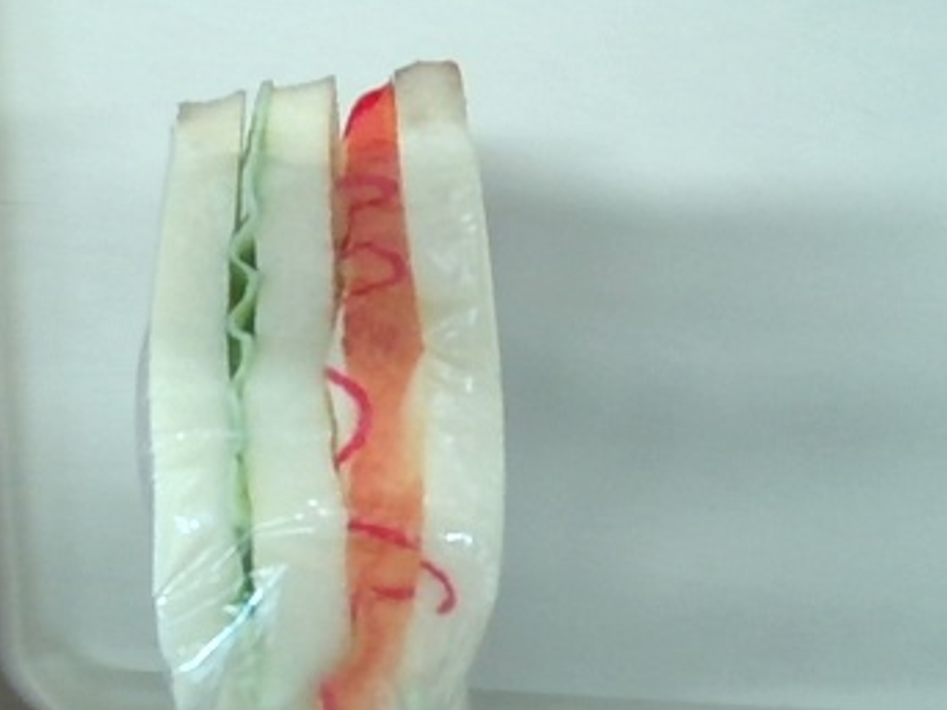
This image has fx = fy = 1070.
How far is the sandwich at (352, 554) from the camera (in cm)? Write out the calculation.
Physical size ≈ 3.9 cm
Edges: (152, 561), (499, 549)
Apparent size = sqrt((499 - 152)^2 + (561 - 549)^2) = 347 px
Depth = focal length * physical size / apparent size = 1070 * 3.9 / 347 = 12.0 cm
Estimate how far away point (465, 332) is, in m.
0.124
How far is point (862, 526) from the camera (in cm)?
30.9
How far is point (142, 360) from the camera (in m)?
0.271
